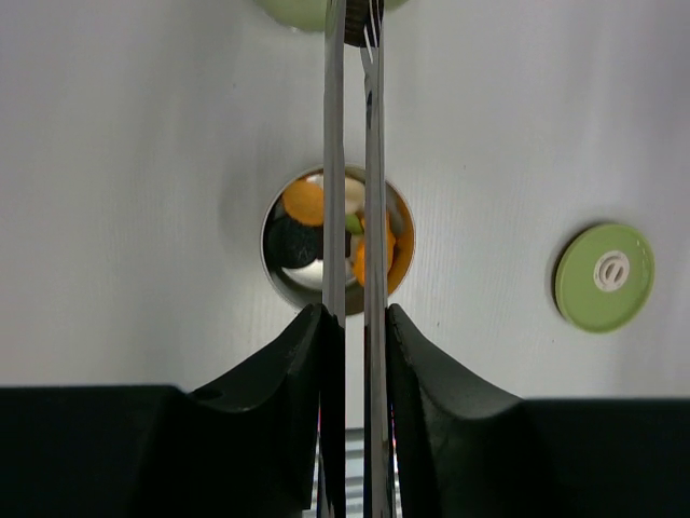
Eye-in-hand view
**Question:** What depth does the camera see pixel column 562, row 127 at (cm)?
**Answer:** roughly 40.0 cm

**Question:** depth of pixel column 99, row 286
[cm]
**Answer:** roughly 33.4 cm

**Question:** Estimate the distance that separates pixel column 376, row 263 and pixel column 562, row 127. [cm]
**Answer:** roughly 34.9 cm

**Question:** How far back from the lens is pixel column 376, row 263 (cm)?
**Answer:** roughly 13.9 cm

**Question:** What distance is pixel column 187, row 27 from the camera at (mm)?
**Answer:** roughly 315 mm

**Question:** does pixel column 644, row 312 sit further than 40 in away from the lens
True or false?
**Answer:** false

